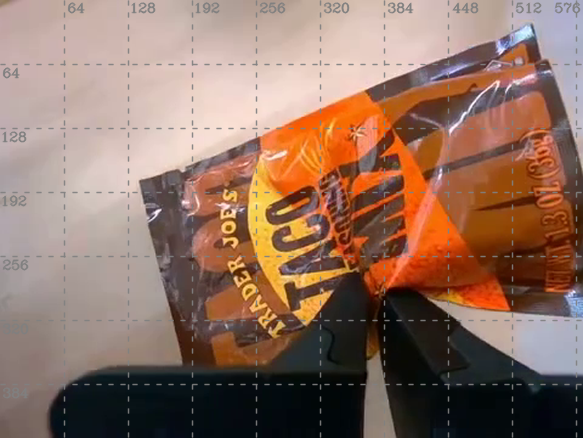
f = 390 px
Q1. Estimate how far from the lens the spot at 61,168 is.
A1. 15.8 centimetres

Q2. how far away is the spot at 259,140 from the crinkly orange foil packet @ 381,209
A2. 6.7 centimetres

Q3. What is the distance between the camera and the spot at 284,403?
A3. 3.5 centimetres

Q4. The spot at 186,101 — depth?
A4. 16.6 centimetres

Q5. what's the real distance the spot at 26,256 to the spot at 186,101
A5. 8.3 centimetres

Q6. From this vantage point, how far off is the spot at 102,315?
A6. 14.9 centimetres

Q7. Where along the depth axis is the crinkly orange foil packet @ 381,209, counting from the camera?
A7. 9.6 centimetres

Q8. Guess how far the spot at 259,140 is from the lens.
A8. 14.8 centimetres

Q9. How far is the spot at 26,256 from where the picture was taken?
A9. 15.2 centimetres

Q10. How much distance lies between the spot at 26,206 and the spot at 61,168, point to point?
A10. 1.8 centimetres

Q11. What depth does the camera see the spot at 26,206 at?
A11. 15.5 centimetres

